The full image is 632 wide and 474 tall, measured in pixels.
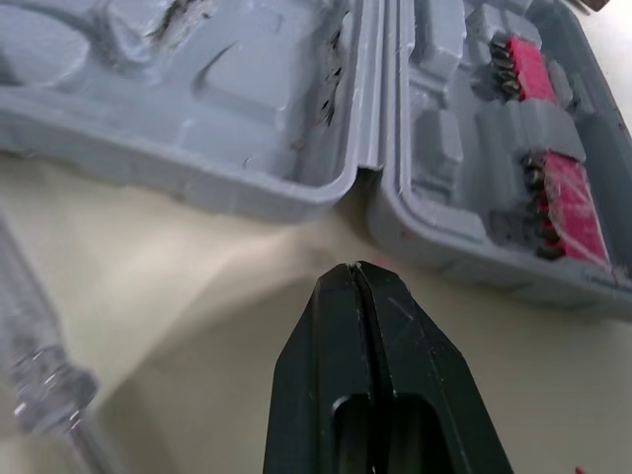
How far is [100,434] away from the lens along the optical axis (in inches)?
2.83

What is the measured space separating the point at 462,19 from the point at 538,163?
0.251ft

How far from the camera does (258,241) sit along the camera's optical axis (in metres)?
0.103

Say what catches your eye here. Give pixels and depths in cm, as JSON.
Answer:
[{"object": "hinge notch", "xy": [368, 171], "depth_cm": 11.3}]

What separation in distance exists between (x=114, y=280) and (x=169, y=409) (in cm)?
3.1

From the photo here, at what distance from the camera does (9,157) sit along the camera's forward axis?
9.1 cm

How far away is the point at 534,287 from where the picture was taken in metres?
0.112

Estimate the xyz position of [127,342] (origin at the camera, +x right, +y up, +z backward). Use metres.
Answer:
(-0.040, -0.022, -0.081)

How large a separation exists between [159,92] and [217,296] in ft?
0.199

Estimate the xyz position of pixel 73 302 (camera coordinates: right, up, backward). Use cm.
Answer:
(-5.1, -1.3, -8.0)

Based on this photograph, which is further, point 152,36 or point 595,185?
point 595,185

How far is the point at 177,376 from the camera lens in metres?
0.082

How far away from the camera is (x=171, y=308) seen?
0.088 m

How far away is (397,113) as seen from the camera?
0.117 metres

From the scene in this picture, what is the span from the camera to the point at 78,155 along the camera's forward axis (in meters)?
0.088

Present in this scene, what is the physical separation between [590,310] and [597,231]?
26mm

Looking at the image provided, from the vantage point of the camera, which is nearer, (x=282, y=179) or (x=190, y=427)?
(x=190, y=427)

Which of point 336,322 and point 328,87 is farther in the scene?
point 328,87
